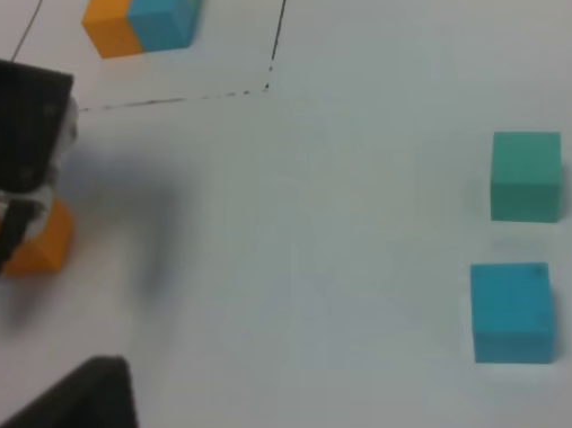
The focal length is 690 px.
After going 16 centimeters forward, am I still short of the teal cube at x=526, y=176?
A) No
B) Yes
B)
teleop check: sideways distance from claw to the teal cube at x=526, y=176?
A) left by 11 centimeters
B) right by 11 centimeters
B)
